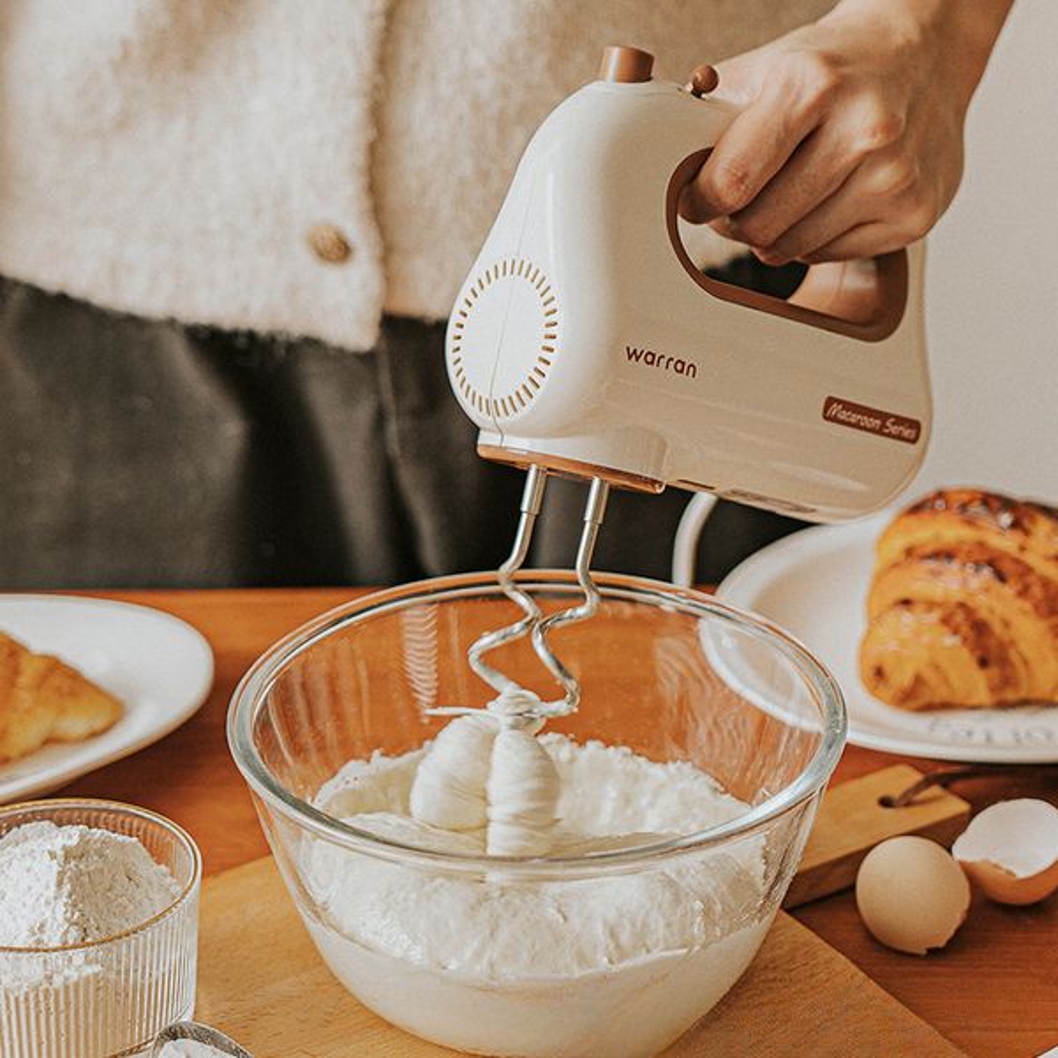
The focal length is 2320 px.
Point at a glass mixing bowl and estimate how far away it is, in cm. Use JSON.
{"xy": [625, 894], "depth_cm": 73.0}
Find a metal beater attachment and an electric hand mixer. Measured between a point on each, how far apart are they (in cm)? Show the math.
Metal beater attachment: pixel (533, 609), depth ~ 84.3 cm
Electric hand mixer: pixel (669, 344), depth ~ 77.9 cm
Gap across the image ~ 10.2 cm
Depth gap = 84.3 - 77.9 = 6.4 cm
Distance = sqrt(gap across the image**2 + depth gap**2) = sqrt(10.2**2 + 6.4**2) = 12.0 cm
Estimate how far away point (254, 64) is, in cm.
107.2
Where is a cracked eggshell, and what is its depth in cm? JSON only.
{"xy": [912, 894], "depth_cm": 82.3}
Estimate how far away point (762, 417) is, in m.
0.82
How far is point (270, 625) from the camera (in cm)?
109.7
